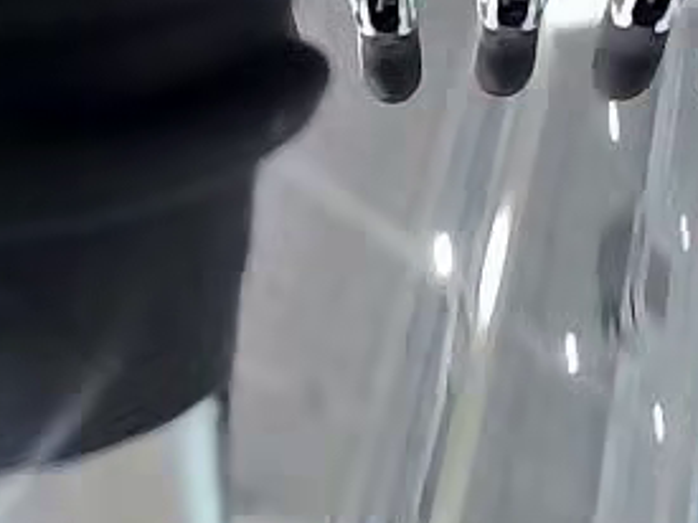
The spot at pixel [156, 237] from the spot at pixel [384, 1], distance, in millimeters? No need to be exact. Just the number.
110
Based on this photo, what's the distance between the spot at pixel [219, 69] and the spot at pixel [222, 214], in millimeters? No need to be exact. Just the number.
13
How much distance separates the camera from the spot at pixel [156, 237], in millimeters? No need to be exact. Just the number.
63
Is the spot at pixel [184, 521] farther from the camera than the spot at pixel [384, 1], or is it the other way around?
spot at pixel [384, 1]
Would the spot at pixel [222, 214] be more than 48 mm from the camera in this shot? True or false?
True.
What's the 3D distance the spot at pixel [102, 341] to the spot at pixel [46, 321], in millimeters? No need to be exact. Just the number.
5
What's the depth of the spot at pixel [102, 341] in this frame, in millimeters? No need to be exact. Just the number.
65
